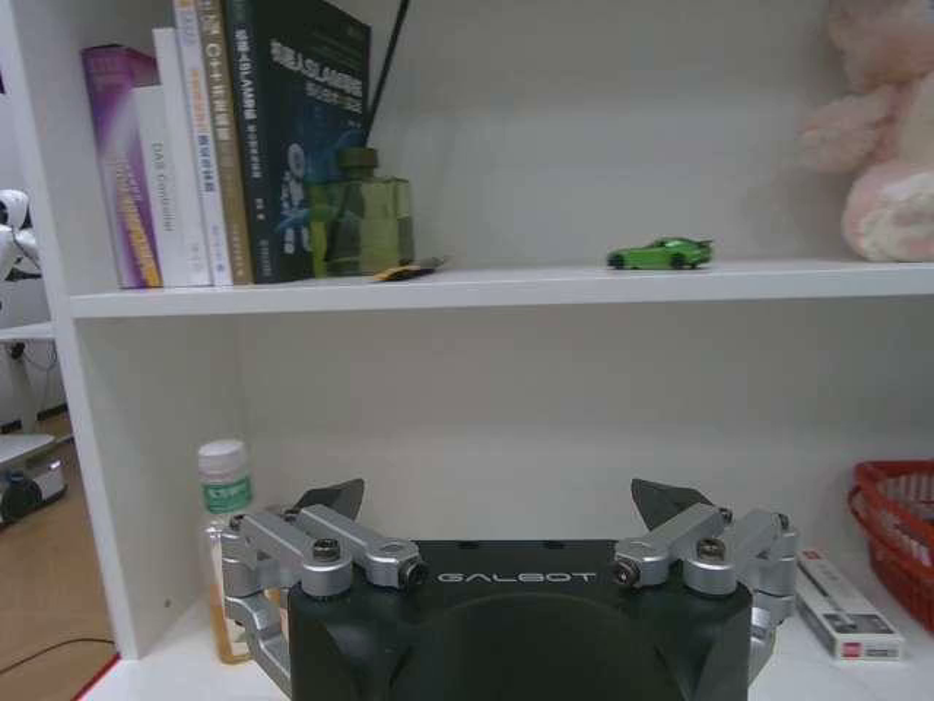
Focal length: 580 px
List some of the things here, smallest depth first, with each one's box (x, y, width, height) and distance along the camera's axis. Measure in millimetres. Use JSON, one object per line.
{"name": "green toy car", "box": [607, 238, 107, 32], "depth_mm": 445}
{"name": "brown book", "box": [197, 0, 57, 285], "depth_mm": 458}
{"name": "white book", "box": [174, 0, 60, 286], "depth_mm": 461}
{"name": "purple book", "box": [82, 45, 80, 243], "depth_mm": 482}
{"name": "pink teddy bear", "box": [801, 0, 133, 261], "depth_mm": 482}
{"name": "white book", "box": [153, 28, 60, 257], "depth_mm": 495}
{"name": "clear plastic bottle", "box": [198, 440, 54, 224], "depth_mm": 506}
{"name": "white book", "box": [133, 86, 77, 202], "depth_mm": 510}
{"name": "dark blue book", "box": [226, 0, 145, 283], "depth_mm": 515}
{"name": "white box", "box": [797, 549, 108, 113], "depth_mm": 518}
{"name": "green glass bottle", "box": [309, 148, 105, 129], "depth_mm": 534}
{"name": "red plastic basket", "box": [849, 460, 85, 172], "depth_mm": 540}

